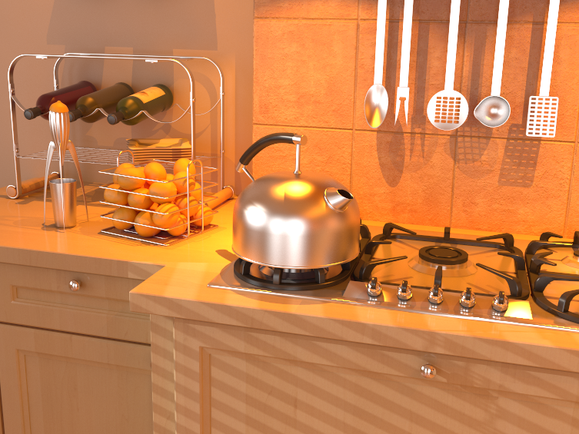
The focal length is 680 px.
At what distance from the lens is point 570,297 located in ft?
3.61

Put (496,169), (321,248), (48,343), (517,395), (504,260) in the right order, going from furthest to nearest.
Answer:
(496,169)
(48,343)
(504,260)
(321,248)
(517,395)

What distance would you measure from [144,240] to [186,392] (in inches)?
15.1

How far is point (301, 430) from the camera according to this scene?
3.92ft

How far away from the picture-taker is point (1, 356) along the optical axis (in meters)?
1.52

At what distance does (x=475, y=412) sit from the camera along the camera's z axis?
1.10 meters

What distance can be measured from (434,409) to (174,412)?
48 centimetres

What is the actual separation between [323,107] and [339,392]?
2.44 ft

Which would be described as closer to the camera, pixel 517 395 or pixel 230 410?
pixel 517 395

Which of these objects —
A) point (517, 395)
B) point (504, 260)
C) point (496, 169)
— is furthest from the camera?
point (496, 169)

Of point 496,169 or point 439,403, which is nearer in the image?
point 439,403

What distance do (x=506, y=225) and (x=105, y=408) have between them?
100 centimetres

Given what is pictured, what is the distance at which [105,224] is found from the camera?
5.23ft

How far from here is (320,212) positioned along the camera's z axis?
118 cm

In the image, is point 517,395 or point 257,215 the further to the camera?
point 257,215

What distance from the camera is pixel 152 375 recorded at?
4.15ft

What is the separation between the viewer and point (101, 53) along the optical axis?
1930 mm

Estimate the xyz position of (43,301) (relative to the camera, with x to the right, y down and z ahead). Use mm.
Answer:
(-527, 181, 1462)

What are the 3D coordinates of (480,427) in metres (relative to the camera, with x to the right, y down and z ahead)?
(0.31, 0.34, 1.10)

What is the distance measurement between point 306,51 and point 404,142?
318 millimetres

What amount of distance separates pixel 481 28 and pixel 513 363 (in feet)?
2.62

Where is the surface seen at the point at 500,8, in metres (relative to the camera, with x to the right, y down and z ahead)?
(0.45, -0.44, 1.45)

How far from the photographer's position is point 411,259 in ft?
4.44
